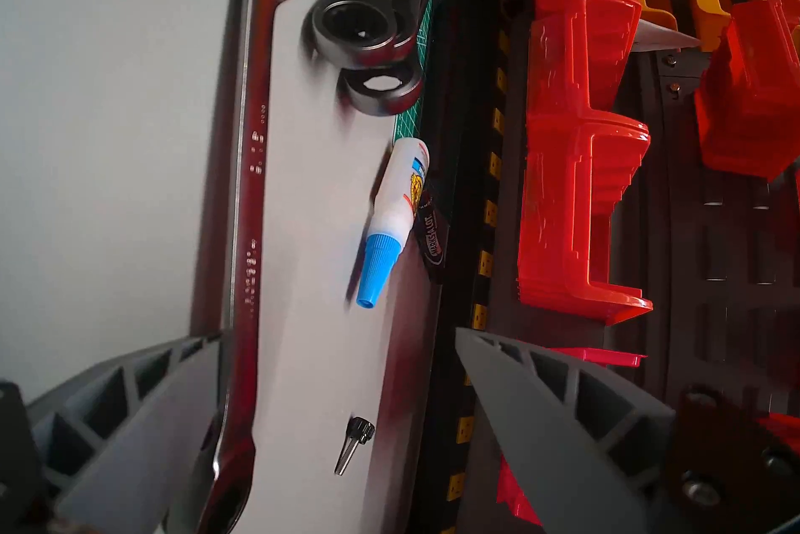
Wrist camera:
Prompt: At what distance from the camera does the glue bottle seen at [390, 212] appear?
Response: 21.9 cm.

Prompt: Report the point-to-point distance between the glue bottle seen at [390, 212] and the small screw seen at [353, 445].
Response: 13.0 cm.

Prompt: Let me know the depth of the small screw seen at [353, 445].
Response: 21.9 cm.

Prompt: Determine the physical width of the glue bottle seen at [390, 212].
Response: 2.4 cm.

